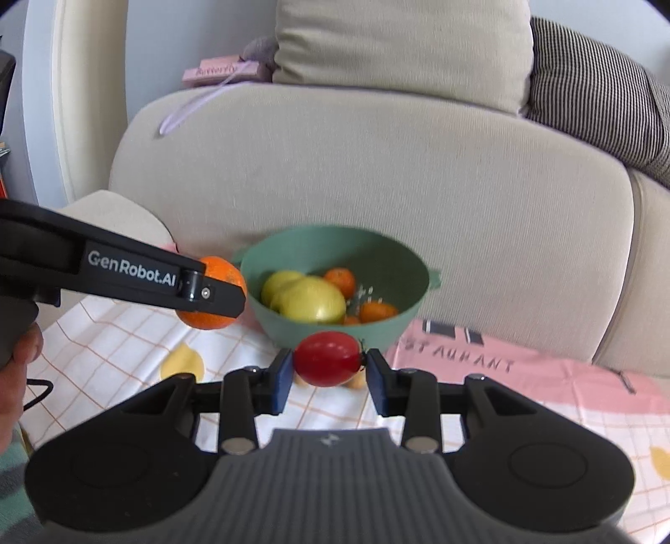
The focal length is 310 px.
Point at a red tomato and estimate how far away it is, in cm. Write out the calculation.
Pixel: (326, 359)
Endpoints: (327, 331), (327, 386)
Span in the image = 386 - 331 = 55 px
True span ~ 2.6 cm
Depth = focal length * true span / span in the image = 310 * 2.6 / 55 = 14.7 cm
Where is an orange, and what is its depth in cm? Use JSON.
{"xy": [217, 267], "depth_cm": 16.8}
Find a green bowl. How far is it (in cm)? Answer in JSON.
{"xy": [377, 259], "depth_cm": 39.7}
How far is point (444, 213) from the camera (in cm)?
36.9
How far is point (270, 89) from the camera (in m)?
0.429
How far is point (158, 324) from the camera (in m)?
0.335
